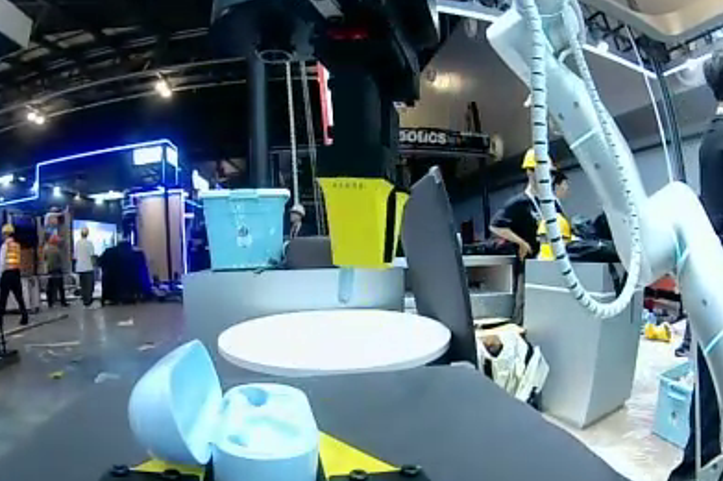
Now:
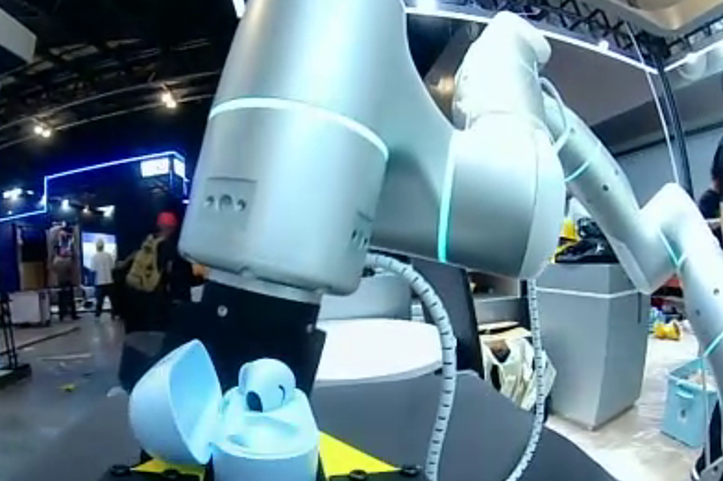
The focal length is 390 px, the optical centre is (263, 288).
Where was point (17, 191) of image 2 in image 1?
[9, 177]
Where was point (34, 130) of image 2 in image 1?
[27, 116]
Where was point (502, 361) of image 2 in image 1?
[494, 356]
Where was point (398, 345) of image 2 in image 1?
[394, 338]
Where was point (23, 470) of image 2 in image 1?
[6, 458]
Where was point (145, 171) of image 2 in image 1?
[137, 159]
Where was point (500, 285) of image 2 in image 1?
[491, 281]
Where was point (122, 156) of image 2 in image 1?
[116, 143]
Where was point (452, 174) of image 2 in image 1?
moved
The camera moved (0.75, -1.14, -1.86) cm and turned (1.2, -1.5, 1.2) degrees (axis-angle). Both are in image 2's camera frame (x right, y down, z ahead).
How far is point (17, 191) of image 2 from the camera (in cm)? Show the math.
In image 1: (9, 177)
Lens distortion: too large to triangulate
Depth: about 547.8 cm
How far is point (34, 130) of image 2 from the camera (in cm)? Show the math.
In image 1: (27, 116)
Lens distortion: too large to triangulate
Depth: about 530.6 cm
